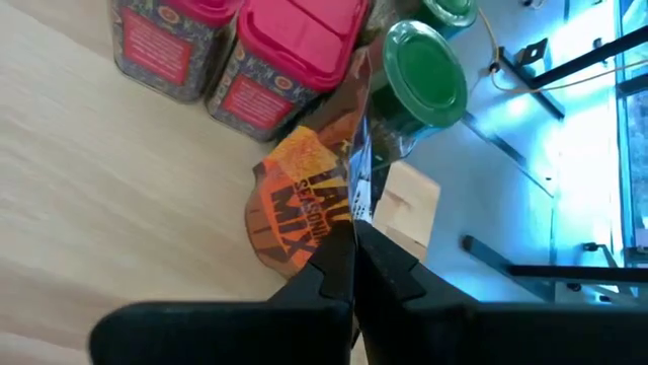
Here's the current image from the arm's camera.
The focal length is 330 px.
The green-lidded jar at (425, 73) and the surface at (558, 116): distance? [cm] Leave out the unit. 286.1
Give the depth of the green-lidded jar at (425, 73) relative to the camera. [cm] Leave out the unit. 12.3
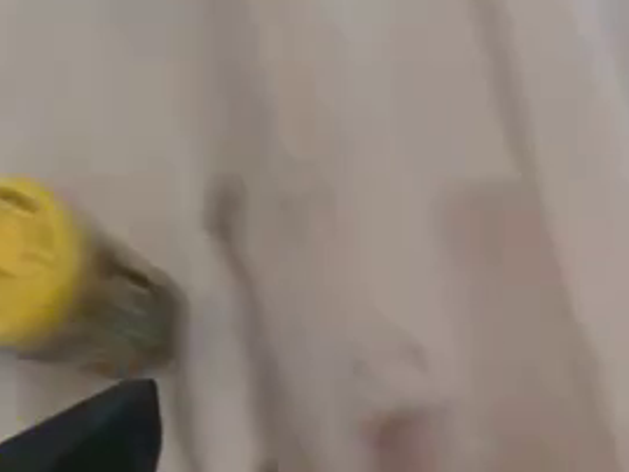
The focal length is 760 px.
The surface at (52, 169) and the surface at (555, 377): distance? [cm] Leave out the unit. 23.0
Give the depth of the surface at (43, 255) relative to the camera. [cm] Leave out the unit. 21.2
